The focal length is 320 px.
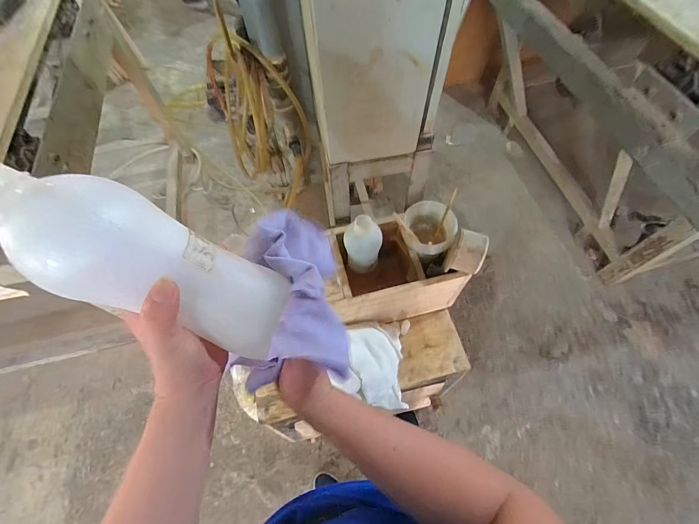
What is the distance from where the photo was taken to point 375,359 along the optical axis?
69.8cm

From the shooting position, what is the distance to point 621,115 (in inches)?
34.54

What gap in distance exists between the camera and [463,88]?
184.7 cm

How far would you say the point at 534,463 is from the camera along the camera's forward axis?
3.776 ft

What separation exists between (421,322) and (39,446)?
1.48 m

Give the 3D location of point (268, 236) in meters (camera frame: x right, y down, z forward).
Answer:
(-0.077, -0.024, 0.308)

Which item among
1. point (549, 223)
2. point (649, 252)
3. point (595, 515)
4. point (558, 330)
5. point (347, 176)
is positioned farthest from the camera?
point (549, 223)

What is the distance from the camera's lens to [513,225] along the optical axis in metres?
1.53

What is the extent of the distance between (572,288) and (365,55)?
1.43 meters

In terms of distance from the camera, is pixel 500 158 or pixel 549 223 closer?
pixel 549 223

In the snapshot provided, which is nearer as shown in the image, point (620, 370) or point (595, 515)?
point (595, 515)

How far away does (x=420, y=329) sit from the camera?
0.82 metres

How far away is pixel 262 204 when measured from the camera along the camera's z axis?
1.62 metres

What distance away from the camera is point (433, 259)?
76.6 centimetres

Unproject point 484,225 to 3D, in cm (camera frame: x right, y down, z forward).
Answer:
(65.5, -17.7, 157.4)

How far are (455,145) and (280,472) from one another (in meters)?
1.79

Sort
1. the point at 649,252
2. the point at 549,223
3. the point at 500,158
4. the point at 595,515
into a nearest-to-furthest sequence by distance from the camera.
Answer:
the point at 595,515 < the point at 649,252 < the point at 549,223 < the point at 500,158

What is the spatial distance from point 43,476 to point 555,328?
2.02 m

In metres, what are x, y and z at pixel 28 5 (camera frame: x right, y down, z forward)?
(-0.895, -0.718, 0.906)

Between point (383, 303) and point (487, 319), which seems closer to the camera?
point (383, 303)

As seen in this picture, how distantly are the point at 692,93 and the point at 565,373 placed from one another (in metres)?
0.99

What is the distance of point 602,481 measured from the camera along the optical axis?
44.09 inches

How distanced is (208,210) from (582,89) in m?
1.62
